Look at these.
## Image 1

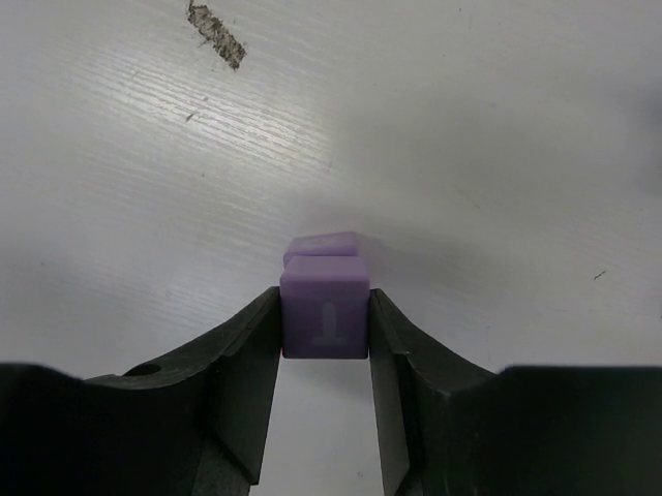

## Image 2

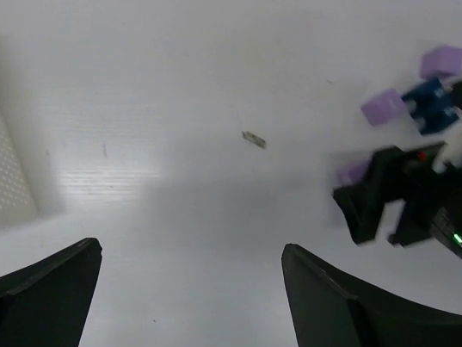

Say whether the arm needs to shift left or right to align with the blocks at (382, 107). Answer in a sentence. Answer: The blocks at (382, 107) are positioned to the gripper's right.
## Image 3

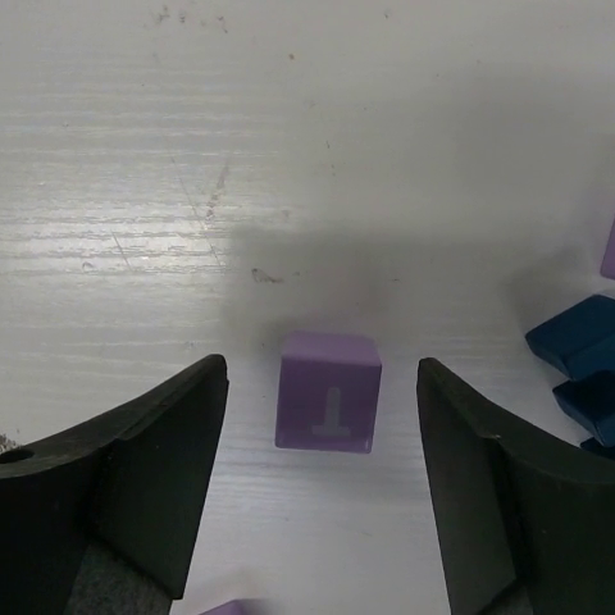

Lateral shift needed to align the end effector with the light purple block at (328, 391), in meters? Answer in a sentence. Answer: Compared with the fingertips, the light purple block at (328, 391) sits off to the side by 0.003 meters to the right.
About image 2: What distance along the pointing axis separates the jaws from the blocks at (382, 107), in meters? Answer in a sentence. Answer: The forward distance from the fingertips along the gripper's axis to the blocks at (382, 107) is 0.251 meters.
